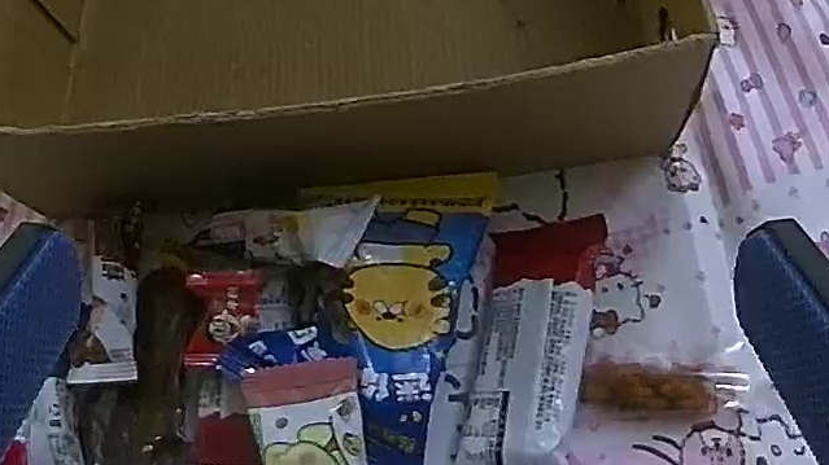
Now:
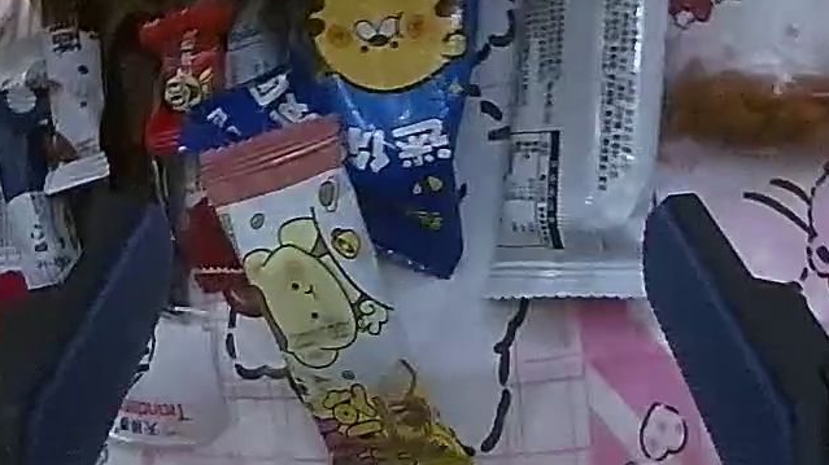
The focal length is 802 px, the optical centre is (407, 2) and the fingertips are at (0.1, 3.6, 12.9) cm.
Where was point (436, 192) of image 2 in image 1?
[415, 423]
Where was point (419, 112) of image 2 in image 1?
[413, 366]
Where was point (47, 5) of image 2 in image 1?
[99, 240]
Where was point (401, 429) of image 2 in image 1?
out of view
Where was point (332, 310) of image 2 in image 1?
out of view
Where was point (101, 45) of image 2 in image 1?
[137, 284]
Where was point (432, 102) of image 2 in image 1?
[422, 362]
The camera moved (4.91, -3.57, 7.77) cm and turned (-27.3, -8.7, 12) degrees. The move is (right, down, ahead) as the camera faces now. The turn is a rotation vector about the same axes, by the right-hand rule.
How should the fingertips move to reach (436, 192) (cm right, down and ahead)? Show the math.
In image 1: (415, 423)
Lens distortion: too large to triangulate
Depth ≈ 18.1 cm
Right of the camera = (x − centre x) × depth ÷ focal length = (436 − 407) × 18.1 ÷ 802 = 0.7 cm
Down from the camera = (y − centre y) × depth ÷ focal length = (192 − 2) × 18.1 ÷ 802 = 4.3 cm
From the fingertips = (right, down, depth) − fingertips = (0.7, 4.3, 18.1) − (0.1, 3.6, 12.9) = (0.6, 0.7, 5.2) cm
If I closed now, would that point be between the fingertips? no
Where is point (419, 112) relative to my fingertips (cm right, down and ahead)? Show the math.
In image 1: (413, 366)
Lens distortion: too large to triangulate
Depth ≈ 18.1 cm
Right of the camera = (x − centre x) × depth ÷ focal length = (419 − 407) × 18.1 ÷ 802 = 0.3 cm
Down from the camera = (y − centre y) × depth ÷ focal length = (112 − 2) × 18.1 ÷ 802 = 2.5 cm
From the fingertips = (right, down, depth) − fingertips = (0.3, 2.5, 18.1) − (0.1, 3.6, 12.9) = (0.2, -1.1, 5.2) cm
If I closed now, would that point be between the fingertips? no
